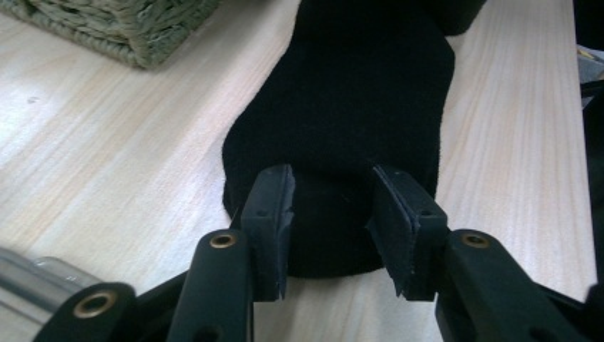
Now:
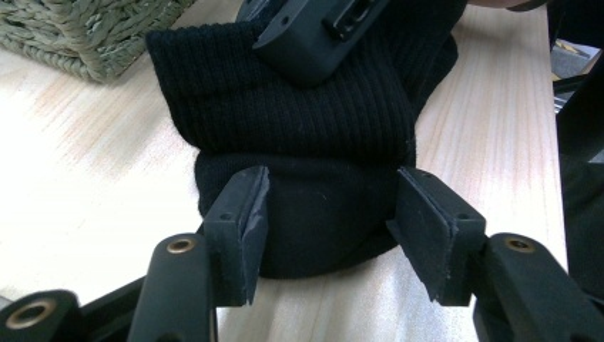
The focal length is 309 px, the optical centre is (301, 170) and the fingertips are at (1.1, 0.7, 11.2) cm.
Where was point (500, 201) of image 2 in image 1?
[528, 196]
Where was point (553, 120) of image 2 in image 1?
[580, 118]
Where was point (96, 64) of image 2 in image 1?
[143, 51]
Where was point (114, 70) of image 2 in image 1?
[158, 57]
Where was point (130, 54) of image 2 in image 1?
[172, 42]
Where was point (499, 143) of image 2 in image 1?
[526, 138]
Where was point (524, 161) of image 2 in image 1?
[551, 157]
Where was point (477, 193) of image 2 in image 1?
[506, 186]
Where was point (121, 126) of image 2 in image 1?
[164, 110]
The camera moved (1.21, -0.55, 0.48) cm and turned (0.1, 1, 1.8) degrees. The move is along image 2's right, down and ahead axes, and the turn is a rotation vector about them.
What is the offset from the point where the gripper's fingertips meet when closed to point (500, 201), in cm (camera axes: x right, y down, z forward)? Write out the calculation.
Same point in image 1: (528, 196)
Lens distortion: small
Without the rotation = (528, 196) rotated by (-0.1, -1, -1.8) degrees = (521, 189)
Disparity in x = 521 - 500 = 21 px
Pixels from centre = 521 - 301 = 220 px
Depth = (focal length * move right - pixels from centre * move ahead) / disparity = (309 * 1.21 - 220 * 0.48) / 21 = (373.89 - 105.6) / 21 = 268.29 / 21 = 12.8 cm
Right of the camera = (x - centre x) * depth / focal length = (500 - 301) * 12.8 / 309 = 8.2 cm
Down from the camera = (y - centre y) * depth / focal length = (201 - 170) * 12.8 / 309 = 1.3 cm
Offset = (right, down, depth) - fingertips = (8.2, 1.3, 12.8) - (1.1, 0.7, 11.2) = (7.1, 0.6, 1.6) cm
Between the fingers? no
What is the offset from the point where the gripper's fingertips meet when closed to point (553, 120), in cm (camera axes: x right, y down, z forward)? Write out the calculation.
Same point in image 1: (580, 118)
Lens distortion: small
Without the rotation = (580, 118) rotated by (-0.1, -1, -1.8) degrees = (569, 111)
Disparity in x = 569 - 553 = 16 px
Pixels from centre = 569 - 301 = 268 px
Depth = (focal length * move right - pixels from centre * move ahead) / disparity = (309 * 1.21 - 268 * 0.48) / 16 = (373.89 - 128.64) / 16 = 245.25 / 16 = 15.3 cm
Right of the camera = (x - centre x) * depth / focal length = (553 - 301) * 15.3 / 309 = 12.5 cm
Down from the camera = (y - centre y) * depth / focal length = (120 - 170) * 15.3 / 309 = -2.5 cm
Offset = (right, down, depth) - fingertips = (12.5, -2.5, 15.3) - (1.1, 0.7, 11.2) = (11.4, -3.2, 4.1) cm
Between the fingers? no
